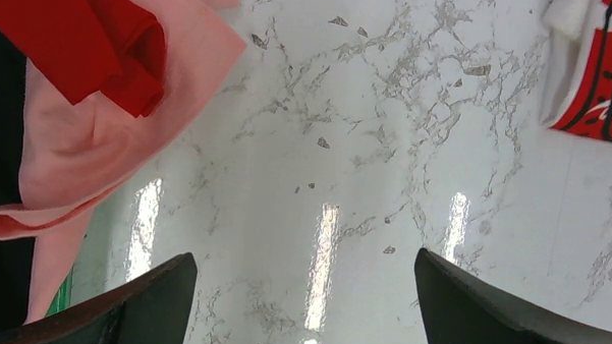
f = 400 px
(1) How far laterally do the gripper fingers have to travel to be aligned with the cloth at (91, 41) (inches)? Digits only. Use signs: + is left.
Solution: 3.3
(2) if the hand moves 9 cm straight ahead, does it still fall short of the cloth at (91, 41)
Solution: No.
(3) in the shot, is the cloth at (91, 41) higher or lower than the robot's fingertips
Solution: Higher.
